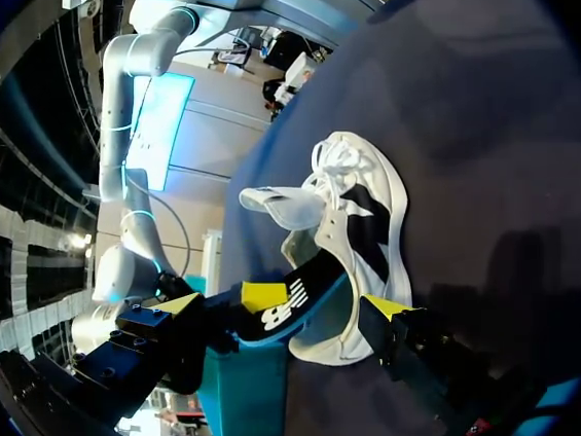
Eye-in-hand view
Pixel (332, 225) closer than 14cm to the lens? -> no
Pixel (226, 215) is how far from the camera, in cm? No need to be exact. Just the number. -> 102
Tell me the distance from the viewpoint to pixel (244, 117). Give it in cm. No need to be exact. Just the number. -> 254
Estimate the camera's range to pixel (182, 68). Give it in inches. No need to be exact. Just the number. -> 87
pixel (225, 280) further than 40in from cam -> no
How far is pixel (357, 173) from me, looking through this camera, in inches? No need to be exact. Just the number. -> 9
